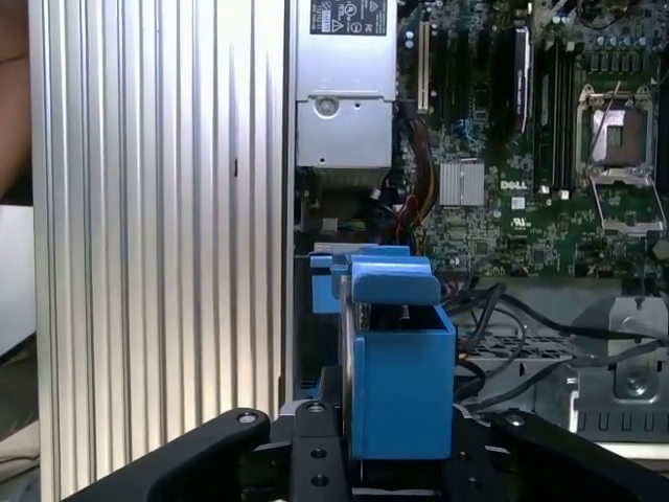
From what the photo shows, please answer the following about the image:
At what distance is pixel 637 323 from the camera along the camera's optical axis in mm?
337

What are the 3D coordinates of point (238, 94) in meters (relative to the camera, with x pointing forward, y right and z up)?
(0.431, -0.099, 0.169)

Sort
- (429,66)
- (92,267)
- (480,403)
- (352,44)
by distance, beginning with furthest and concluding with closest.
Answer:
(92,267) > (429,66) > (480,403) > (352,44)

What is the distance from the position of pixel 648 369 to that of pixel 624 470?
33.5 centimetres

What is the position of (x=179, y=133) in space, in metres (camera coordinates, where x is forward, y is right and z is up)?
(0.430, -0.161, 0.129)

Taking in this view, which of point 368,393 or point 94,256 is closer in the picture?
point 368,393

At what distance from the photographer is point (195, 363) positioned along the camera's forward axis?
436 millimetres

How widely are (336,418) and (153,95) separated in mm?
428

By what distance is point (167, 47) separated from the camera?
0.43 metres

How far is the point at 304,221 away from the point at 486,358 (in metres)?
0.19

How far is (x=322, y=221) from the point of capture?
0.31 m

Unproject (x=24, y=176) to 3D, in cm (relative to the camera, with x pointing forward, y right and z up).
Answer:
(52.3, -39.5, 10.3)

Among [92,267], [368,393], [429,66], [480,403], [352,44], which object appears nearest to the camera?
[368,393]

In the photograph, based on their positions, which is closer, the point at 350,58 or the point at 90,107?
the point at 350,58

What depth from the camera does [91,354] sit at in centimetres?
43.8

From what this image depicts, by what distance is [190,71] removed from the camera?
429 mm

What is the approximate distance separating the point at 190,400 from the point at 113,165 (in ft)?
0.85

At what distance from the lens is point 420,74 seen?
40.0 centimetres

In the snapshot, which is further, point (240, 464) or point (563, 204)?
point (563, 204)

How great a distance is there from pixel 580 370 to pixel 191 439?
349 millimetres

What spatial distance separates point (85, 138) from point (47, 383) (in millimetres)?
262

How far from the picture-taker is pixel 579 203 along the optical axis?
418mm

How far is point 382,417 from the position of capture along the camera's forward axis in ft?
0.30
